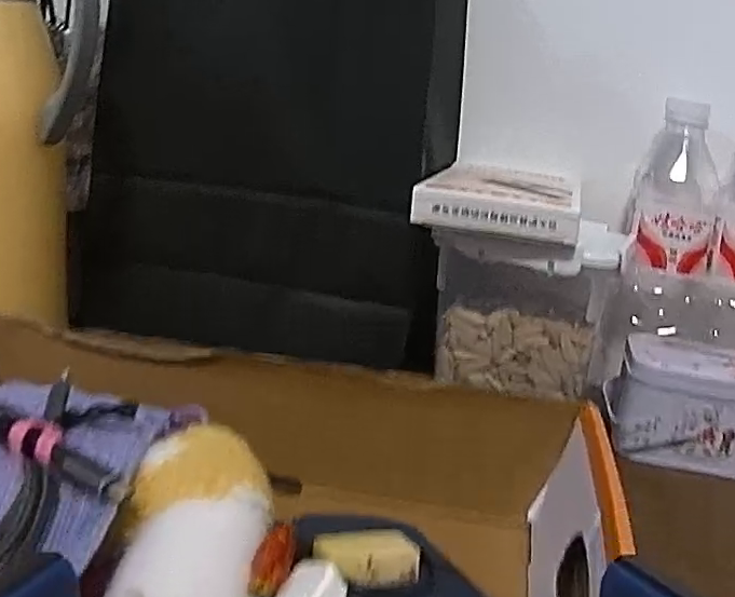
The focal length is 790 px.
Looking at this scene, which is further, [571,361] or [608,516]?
[571,361]

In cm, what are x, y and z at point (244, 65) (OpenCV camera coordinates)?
(-8.1, -15.8, 52.2)

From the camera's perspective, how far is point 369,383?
376 mm

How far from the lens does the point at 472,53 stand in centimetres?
58.2

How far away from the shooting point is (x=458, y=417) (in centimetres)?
37.2

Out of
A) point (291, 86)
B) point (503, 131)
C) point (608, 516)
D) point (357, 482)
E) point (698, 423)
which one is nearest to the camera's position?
point (608, 516)

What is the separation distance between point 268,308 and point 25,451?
0.289 meters

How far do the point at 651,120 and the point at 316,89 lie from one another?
0.245 m

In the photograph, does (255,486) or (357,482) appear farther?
(357,482)

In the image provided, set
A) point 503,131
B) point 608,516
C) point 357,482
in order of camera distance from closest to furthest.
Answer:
point 608,516 < point 357,482 < point 503,131

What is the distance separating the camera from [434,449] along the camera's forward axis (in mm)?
378

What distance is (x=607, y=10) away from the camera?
546mm

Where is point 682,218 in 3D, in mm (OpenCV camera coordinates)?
(214, -57, 516)

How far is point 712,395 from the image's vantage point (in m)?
0.451

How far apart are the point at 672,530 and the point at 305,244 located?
0.290 metres

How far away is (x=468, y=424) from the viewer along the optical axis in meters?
0.371

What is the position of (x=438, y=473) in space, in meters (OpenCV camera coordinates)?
(0.035, 0.084, 0.381)

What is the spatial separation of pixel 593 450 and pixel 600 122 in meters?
0.324

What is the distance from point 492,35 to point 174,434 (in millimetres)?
405

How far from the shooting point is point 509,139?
590mm

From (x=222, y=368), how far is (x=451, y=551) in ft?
0.461

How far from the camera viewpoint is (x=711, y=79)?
53.5 cm

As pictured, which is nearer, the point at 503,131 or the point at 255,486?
the point at 255,486
